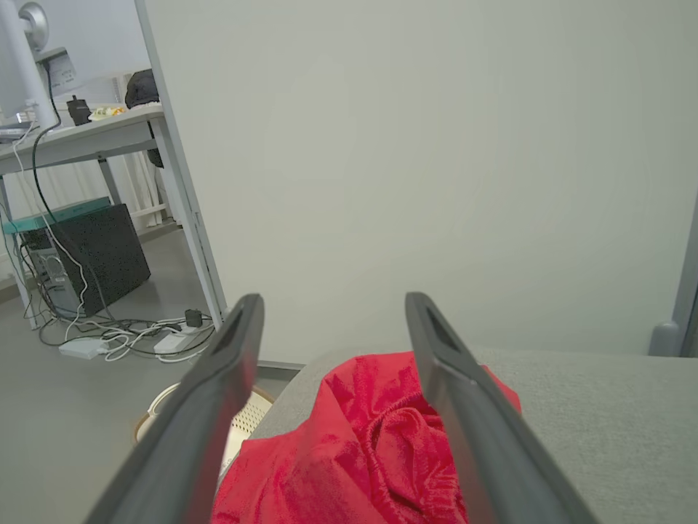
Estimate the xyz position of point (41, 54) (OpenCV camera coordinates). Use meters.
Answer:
(-0.977, -0.664, 1.104)

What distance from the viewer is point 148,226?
3384 millimetres

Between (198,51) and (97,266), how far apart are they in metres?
1.46

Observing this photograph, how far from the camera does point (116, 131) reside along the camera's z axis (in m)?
1.00

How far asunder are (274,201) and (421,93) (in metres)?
0.38

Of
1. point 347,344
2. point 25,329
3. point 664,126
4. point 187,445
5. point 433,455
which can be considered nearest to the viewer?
point 187,445

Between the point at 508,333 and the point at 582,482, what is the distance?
1.764 ft

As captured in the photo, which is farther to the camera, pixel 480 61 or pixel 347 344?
pixel 347 344

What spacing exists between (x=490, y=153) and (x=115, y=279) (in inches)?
77.02

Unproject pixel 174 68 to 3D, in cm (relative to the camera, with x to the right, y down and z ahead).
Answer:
(-37.3, -41.5, 76.5)

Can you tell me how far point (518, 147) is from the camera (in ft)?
2.06

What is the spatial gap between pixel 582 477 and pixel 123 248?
2.22 metres

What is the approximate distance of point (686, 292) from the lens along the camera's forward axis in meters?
0.63

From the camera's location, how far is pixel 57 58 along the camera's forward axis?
1116mm

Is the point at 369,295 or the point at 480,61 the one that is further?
the point at 369,295

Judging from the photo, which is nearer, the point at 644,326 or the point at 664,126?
the point at 664,126

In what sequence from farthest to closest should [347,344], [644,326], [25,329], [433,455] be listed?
[25,329] → [347,344] → [644,326] → [433,455]

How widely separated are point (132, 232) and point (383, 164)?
1.87 meters

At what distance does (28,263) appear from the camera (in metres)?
1.61

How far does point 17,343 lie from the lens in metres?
1.57

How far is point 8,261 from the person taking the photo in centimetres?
224.9

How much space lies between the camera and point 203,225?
2.937 feet

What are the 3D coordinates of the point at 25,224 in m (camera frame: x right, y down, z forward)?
(-1.330, -0.156, 1.417)
